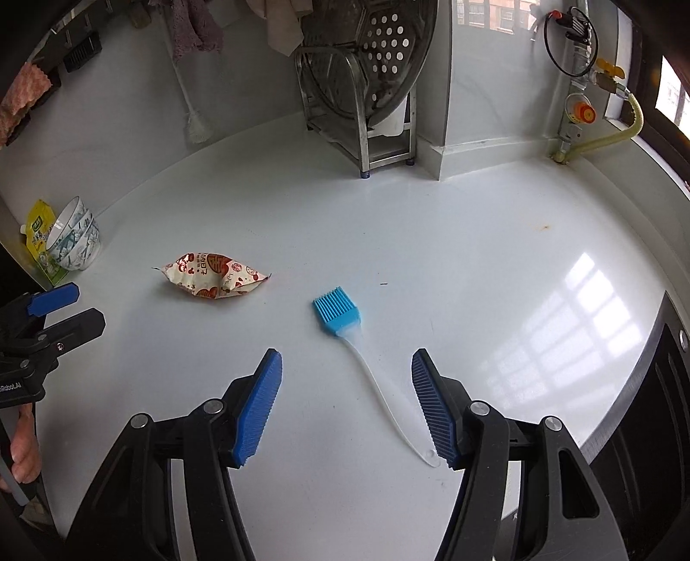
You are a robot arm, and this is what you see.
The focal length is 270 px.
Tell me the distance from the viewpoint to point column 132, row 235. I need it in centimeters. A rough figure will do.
Depth: 33 centimeters.
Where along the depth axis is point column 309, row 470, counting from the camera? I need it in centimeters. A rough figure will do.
Looks like 15 centimeters.
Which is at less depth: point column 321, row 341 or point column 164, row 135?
Point column 321, row 341, it seems.
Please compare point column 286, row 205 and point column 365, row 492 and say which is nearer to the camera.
It looks like point column 365, row 492 is nearer.
